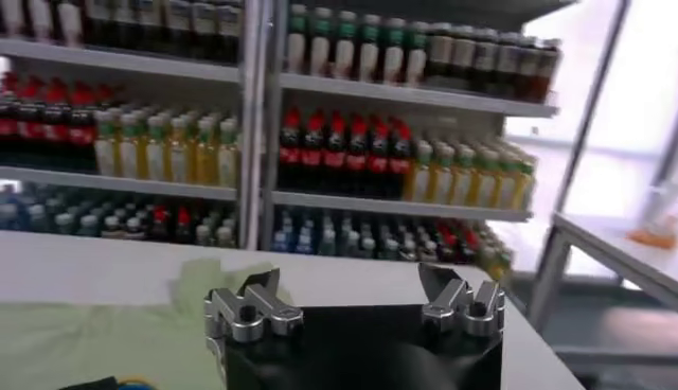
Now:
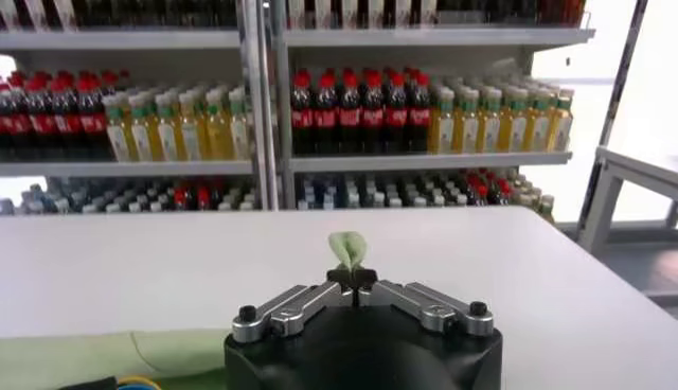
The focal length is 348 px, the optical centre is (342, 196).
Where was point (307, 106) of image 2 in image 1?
[295, 144]
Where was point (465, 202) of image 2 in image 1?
[433, 249]
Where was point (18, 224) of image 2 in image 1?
[3, 241]
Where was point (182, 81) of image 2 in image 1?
[176, 105]
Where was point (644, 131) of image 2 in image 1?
[600, 196]
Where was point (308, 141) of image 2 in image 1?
[292, 176]
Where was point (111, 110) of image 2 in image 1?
[102, 125]
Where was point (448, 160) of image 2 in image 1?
[421, 208]
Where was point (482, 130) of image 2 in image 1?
[454, 184]
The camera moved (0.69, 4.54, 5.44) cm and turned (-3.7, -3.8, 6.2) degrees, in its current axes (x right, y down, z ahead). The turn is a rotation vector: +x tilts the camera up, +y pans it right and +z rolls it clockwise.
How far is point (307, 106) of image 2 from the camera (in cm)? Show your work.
Same point in image 1: (295, 144)
Lens distortion: small
Without the rotation = (295, 144) rotated by (3.7, 3.8, -6.2) degrees = (311, 125)
Disparity in y = 125 − 106 = 19 px
Pixels from centre = 125 − 196 = -71 px
Depth = (focal length × move down − pixels from centre × move ahead) ÷ disparity = (348 × 4.54 − (-71) × 5.44) ÷ 19 = (1579.92 − (-386.24)) ÷ 19 = 1966.16 ÷ 19 = 103.5 cm
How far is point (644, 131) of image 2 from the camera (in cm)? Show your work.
Same point in image 1: (600, 196)
Lens distortion: small
Without the rotation = (600, 196) rotated by (3.7, 3.8, -6.2) degrees = (636, 142)
Disparity in y = 142 − 131 = 11 px
Pixels from centre = 142 − 196 = -54 px
Depth = (focal length × move down − pixels from centre × move ahead) ÷ disparity = (348 × 4.54 − (-54) × 5.44) ÷ 11 = (1579.92 − (-293.76)) ÷ 11 = 1873.68 ÷ 11 = 170.3 cm
